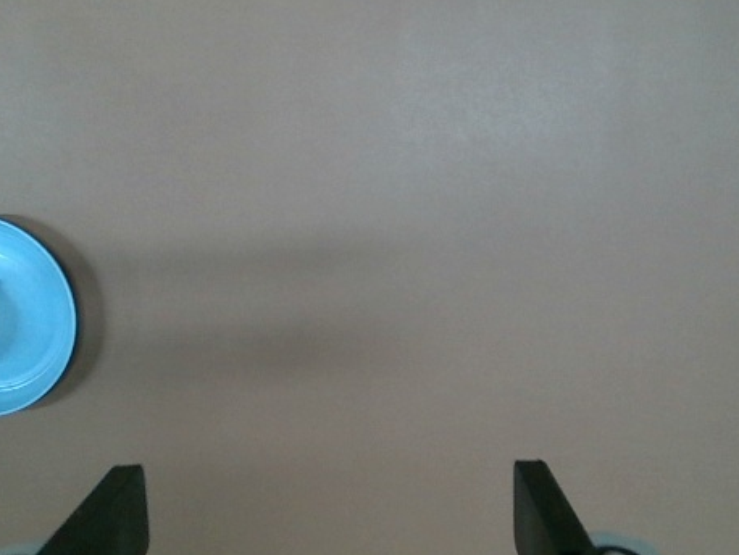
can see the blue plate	Yes
